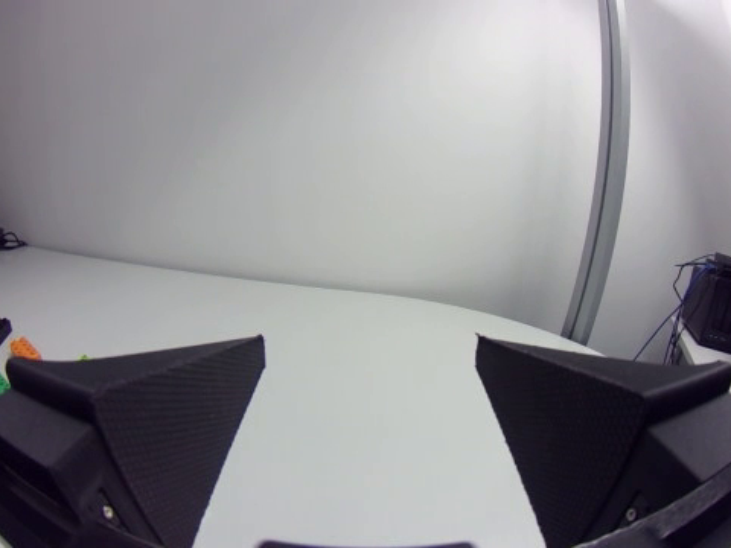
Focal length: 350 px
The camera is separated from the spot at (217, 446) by 3.2 in.
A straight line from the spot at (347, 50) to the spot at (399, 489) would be 31.4 in long.
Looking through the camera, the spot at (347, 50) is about 26.0 in away.
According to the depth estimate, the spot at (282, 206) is 29.7 in from the camera.
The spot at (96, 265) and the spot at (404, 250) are 30.3 in apart.
